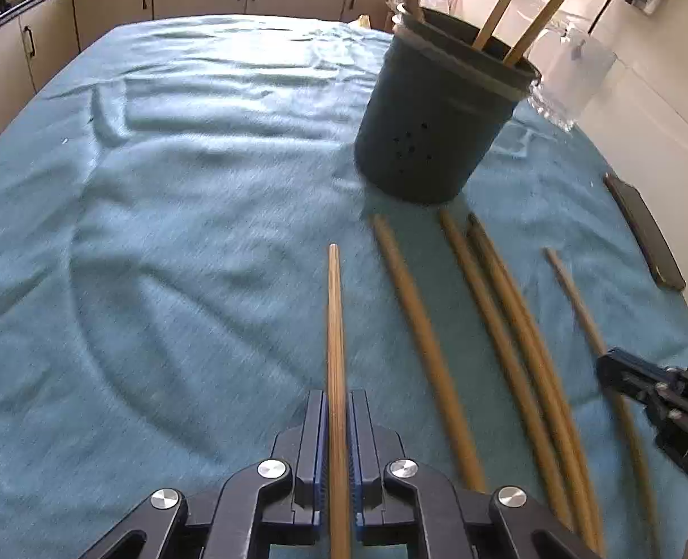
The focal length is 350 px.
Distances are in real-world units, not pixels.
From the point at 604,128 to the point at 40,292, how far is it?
0.785 m

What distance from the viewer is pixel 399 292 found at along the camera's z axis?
0.164 metres

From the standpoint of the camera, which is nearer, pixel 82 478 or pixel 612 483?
pixel 82 478

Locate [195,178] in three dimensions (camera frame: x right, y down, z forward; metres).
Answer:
(-0.081, -0.058, 0.175)

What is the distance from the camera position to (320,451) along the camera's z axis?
0.277ft

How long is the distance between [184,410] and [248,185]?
121 millimetres

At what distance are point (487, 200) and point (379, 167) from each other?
0.286 feet

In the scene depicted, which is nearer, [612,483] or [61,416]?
[61,416]

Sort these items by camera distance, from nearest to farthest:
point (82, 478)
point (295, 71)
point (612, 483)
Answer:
point (82, 478) < point (612, 483) < point (295, 71)

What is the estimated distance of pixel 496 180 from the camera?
0.246m

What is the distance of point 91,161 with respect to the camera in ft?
0.551

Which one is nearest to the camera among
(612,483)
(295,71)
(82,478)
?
(82,478)

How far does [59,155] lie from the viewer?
166 millimetres

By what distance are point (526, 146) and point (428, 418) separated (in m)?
0.300

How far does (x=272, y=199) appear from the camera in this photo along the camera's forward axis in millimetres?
178

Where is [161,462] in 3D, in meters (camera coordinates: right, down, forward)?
(-0.066, 0.064, 0.100)

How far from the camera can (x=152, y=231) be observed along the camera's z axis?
0.151 m

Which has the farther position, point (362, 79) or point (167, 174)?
point (362, 79)

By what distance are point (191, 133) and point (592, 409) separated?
0.299 m

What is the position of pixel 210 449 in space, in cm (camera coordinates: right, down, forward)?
(-4.8, 6.0, 10.7)

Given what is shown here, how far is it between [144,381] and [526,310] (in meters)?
0.189

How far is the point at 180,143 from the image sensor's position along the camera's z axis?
18.9 centimetres

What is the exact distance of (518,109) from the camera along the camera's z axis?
1.189ft
